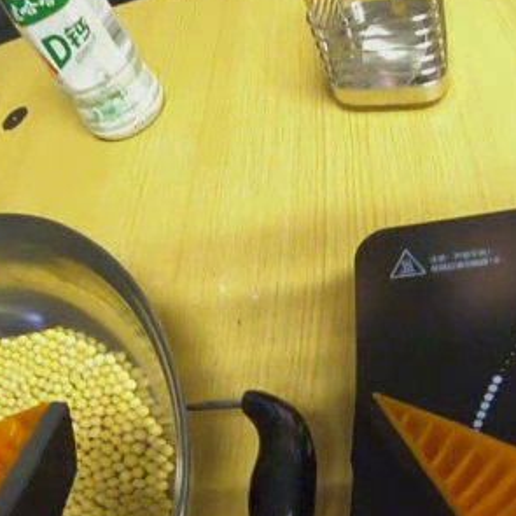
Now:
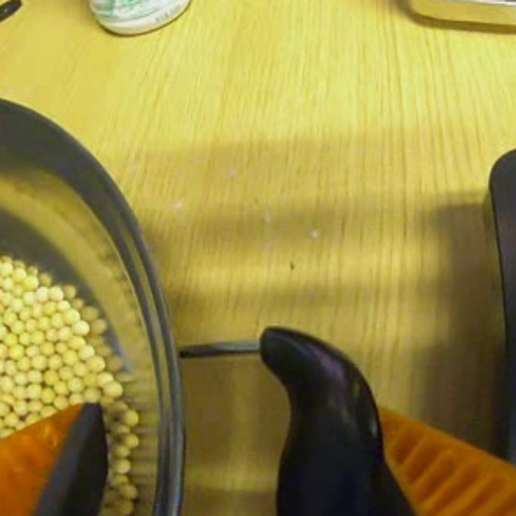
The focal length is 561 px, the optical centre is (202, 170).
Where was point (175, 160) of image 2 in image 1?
[155, 245]
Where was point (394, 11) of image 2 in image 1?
[324, 100]
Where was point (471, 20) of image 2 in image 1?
[385, 102]
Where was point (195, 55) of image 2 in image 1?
[167, 155]
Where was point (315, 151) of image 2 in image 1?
[258, 232]
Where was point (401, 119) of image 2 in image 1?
[324, 200]
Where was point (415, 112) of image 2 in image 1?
[335, 192]
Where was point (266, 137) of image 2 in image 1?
[222, 223]
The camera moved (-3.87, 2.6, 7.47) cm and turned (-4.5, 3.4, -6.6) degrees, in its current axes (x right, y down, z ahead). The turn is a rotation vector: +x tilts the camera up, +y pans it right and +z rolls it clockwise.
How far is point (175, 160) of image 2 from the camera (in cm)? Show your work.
Same point in image 1: (155, 245)
Lens distortion: too large to triangulate
Depth ≈ 25.4 cm
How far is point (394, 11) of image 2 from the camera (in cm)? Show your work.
Same point in image 1: (324, 100)
Lens distortion: too large to triangulate
Depth ≈ 28.2 cm
